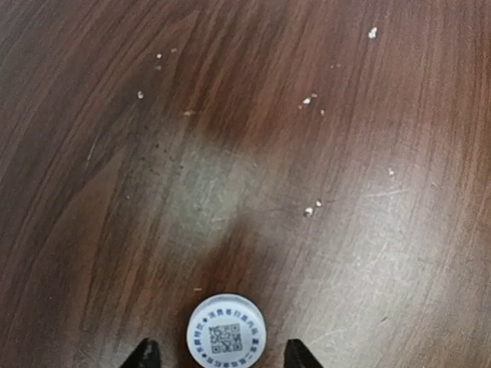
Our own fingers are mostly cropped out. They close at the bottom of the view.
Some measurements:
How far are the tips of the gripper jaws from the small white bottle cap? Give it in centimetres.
~1.6 centimetres

